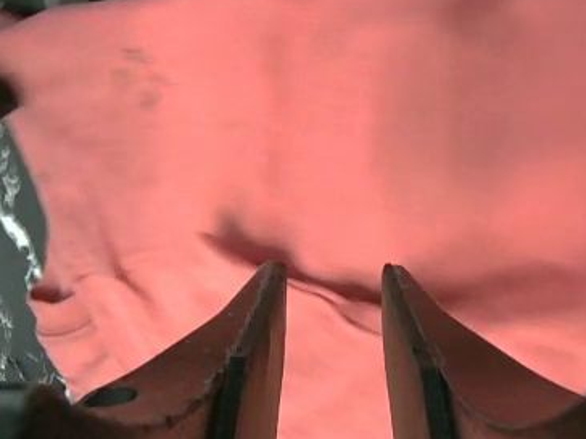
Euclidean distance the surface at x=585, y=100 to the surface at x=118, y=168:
19.7 centimeters
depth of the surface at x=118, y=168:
28.4 centimeters
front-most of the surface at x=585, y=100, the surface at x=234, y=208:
the surface at x=585, y=100
